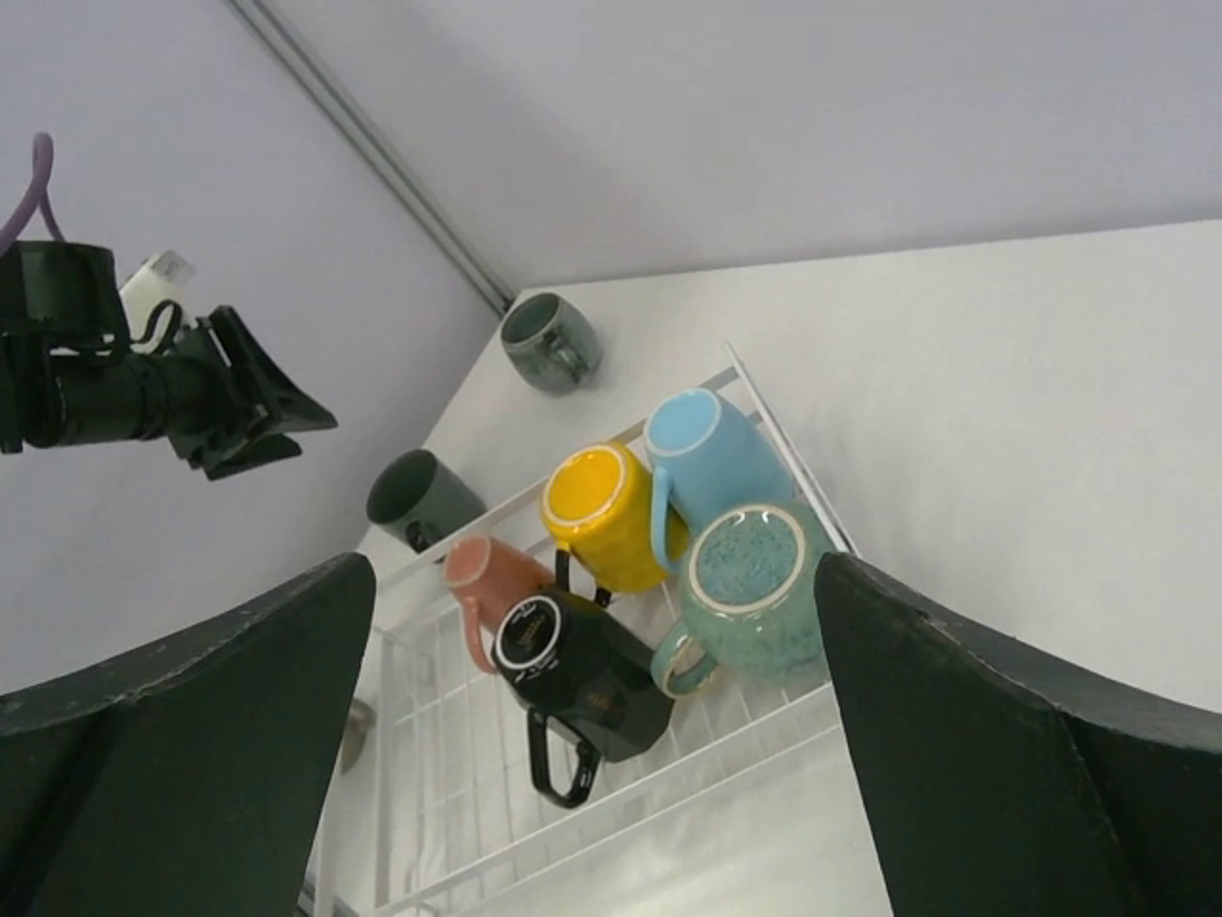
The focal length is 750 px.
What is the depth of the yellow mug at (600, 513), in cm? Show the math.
Actual size ≈ 10.7 cm
Edge pixels: (584, 449), (620, 590)
Size in the image = √((620 - 584)² + (590 - 449)²) = 146 px
Depth = focal length · actual size / size in the image = 750 · 10.7 / 146 = 55.0 cm
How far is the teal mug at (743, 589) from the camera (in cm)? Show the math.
Actual size ≈ 9.6 cm
Edge pixels: (736, 670), (752, 504)
Size in the image = √((752 - 736)² + (670 - 504)²) = 167 px
Depth = focal length · actual size / size in the image = 750 · 9.6 / 167 = 43.1 cm
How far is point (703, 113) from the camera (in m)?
0.675
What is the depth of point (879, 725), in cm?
11.6
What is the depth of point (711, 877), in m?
0.459
